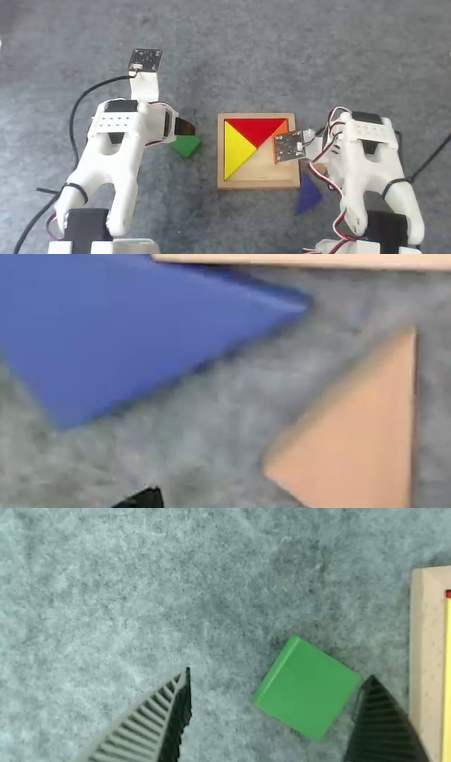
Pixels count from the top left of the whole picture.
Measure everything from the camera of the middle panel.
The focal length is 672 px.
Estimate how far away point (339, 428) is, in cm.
12.1
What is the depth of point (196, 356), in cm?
11.3
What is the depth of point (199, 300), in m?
0.108
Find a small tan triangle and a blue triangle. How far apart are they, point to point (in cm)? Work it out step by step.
Small tan triangle: at (359, 450), depth ~ 12.3 cm
Blue triangle: at (84, 326), depth ~ 11.2 cm
Gap in the image plane ~ 5.3 cm
Depth gap = 12.3 - 11.2 = 1.1 cm
Distance = sqrt(gap in the image plane**2 + depth gap**2) = sqrt(5.3**2 + 1.1**2) = 5.4 cm
